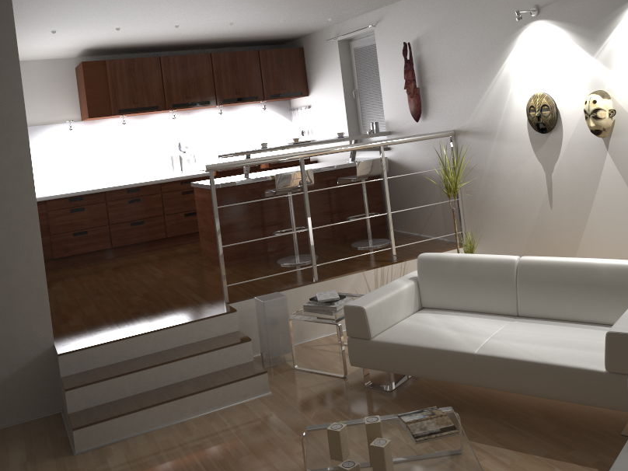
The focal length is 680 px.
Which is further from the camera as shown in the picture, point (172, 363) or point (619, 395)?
point (172, 363)

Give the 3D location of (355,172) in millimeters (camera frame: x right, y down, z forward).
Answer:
(435, -653, 7105)

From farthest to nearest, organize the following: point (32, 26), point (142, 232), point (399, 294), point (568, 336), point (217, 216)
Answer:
point (142, 232) → point (32, 26) → point (217, 216) → point (399, 294) → point (568, 336)

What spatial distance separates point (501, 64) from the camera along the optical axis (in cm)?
532

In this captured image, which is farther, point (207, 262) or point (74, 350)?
point (207, 262)

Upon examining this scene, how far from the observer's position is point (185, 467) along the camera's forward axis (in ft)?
12.7

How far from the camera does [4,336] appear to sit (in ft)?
15.3

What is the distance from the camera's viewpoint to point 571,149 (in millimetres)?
4865

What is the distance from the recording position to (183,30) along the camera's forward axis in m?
6.79

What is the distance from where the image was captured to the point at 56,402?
15.9 feet

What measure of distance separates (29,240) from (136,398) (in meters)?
1.26

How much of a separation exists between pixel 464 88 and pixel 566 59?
3.93ft

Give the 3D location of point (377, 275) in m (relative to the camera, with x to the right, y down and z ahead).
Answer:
(0.53, 0.33, 5.85)

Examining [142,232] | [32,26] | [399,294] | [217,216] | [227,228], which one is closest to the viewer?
[399,294]

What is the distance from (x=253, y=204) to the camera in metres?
6.66

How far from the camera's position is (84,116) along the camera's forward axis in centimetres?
782

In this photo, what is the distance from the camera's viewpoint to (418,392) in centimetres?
439

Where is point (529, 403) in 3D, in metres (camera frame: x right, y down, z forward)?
(1.23, 0.94, 4.05)

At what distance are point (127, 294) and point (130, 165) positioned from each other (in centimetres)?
267

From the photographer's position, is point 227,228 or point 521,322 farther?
point 227,228

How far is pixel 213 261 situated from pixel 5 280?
2.42 meters

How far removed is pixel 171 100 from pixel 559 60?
15.3 ft

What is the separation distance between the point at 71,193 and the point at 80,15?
8.65 ft
